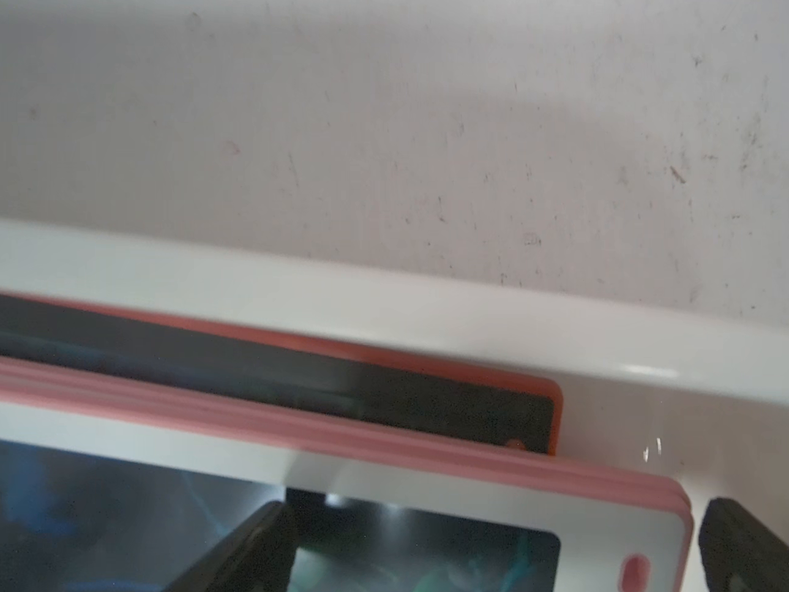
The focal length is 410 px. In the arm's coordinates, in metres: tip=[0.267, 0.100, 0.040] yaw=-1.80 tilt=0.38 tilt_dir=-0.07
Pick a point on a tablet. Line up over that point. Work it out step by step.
Tablet: at (67, 481)
Going straight down, the gripper lands at: (459, 515)
Error right in the picture ≈ -0.087 m
Error up in the picture ≈ 0.008 m
Picture right, in the arm's axes = (cos(yaw), sin(yaw)) = (cos(-1.80), sin(-1.80)) = (-0.227, -0.974)
Picture up, in the arm's axes = (-sin(yaw), cos(yaw)) = (0.974, -0.227)
Move = error right × picture right + error up × picture up = -0.087 × (-0.227, -0.974) + 0.008 × (0.974, -0.227) = (0.028, 0.083) m
Goal = tip + move = (0.267, 0.100) + (0.028, 0.083) = (0.295, 0.183) m
Length of the move = √(0.028² + 0.083²) = 0.088 m
Lined up already (within 0.02 m)? 0.088 ≥ 0.02, so no
